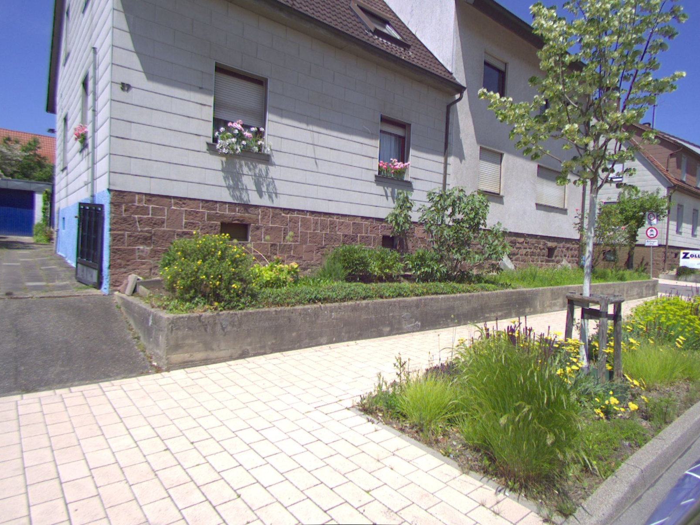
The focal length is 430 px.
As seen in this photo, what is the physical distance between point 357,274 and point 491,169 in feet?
22.1

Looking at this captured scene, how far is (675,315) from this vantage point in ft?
21.0

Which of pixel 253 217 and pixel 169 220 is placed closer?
pixel 169 220

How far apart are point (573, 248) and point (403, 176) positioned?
31.1ft

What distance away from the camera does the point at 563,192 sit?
16.0 metres

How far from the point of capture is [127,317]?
607 centimetres

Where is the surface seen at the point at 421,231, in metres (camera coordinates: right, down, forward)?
(1.86, -0.77, 11.21)

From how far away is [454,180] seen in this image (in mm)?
11869

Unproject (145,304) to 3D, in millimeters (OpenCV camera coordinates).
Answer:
(-2575, 514, 5473)

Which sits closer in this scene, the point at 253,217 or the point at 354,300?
the point at 354,300

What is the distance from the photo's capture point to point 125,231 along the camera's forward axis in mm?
6863

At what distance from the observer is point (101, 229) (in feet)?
22.9

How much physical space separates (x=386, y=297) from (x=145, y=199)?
165 inches

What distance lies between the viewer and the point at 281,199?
8603 millimetres

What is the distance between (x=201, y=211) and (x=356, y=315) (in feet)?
11.0

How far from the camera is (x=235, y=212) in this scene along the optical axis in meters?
8.04

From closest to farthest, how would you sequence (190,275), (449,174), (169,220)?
(190,275) → (169,220) → (449,174)

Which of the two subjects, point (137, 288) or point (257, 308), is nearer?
point (257, 308)

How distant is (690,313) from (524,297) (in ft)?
10.7

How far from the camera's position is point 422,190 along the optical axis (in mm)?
11143

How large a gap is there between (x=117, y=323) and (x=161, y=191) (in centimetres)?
235

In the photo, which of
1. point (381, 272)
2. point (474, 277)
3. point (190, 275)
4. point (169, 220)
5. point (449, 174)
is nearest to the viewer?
point (190, 275)

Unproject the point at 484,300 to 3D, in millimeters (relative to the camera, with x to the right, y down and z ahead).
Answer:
(2617, 711, 8431)
